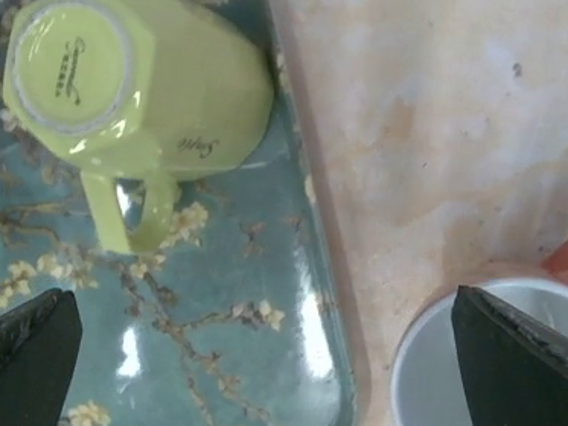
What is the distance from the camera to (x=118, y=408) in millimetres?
362

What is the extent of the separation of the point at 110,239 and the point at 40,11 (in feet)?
0.333

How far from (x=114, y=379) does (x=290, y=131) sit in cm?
16.7

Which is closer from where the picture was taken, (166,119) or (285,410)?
(166,119)

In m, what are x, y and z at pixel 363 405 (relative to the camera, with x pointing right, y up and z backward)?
(0.040, -0.097, -0.330)

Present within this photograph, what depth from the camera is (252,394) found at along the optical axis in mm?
341

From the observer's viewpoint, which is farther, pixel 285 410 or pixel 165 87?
pixel 285 410

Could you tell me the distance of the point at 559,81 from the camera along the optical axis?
0.293 meters

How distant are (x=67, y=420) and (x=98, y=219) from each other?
0.154 meters

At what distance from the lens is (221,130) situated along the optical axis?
278mm

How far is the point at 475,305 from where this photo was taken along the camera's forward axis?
13.4 cm

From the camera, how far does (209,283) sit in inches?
13.44

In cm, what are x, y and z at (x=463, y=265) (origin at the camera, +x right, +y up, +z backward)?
(8.5, -2.5, -31.2)

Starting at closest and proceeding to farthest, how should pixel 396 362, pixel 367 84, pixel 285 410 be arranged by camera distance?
pixel 396 362
pixel 367 84
pixel 285 410

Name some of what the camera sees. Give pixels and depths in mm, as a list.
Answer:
- tray (245,343): 339 mm

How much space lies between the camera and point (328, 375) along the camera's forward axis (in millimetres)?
330

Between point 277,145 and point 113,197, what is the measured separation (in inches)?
3.66

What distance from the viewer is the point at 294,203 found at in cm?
32.6
